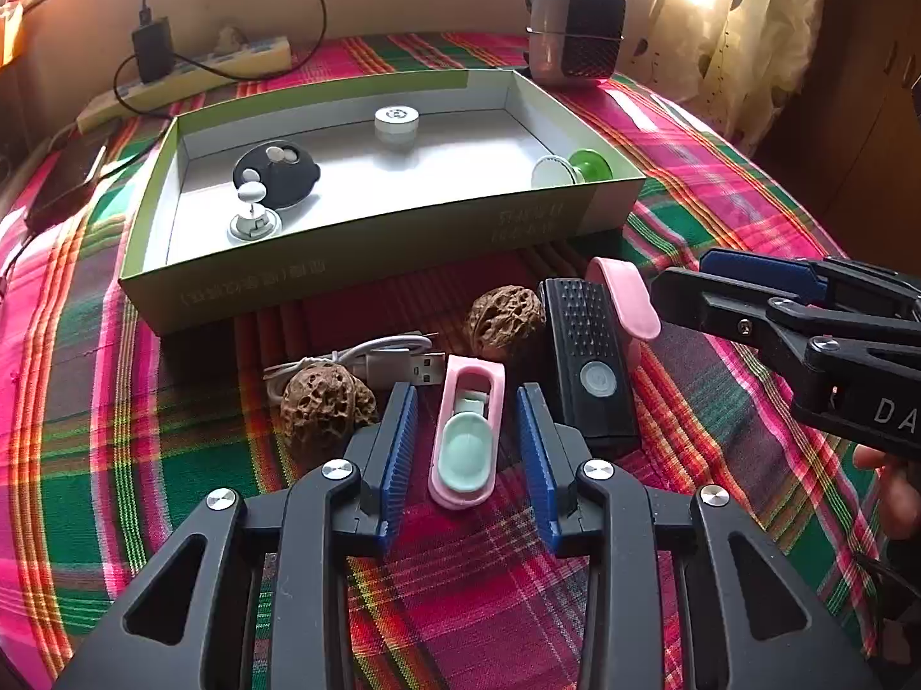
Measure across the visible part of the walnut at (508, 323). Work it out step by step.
Actual size ~ 2.5 cm
Edge pixels: (468, 314), (541, 332)
Size in the image = sqrt((541 - 468)**2 + (332 - 314)**2) = 75 px
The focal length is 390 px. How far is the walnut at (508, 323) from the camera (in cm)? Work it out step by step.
Depth = focal length * actual size / size in the image = 390 * 2.5 / 75 = 13.0 cm
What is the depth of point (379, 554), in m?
0.065
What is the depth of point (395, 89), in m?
0.235
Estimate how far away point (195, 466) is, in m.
0.099
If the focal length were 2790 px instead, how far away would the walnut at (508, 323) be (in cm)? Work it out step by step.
Depth = focal length * actual size / size in the image = 2790 * 2.5 / 75 = 93.0 cm
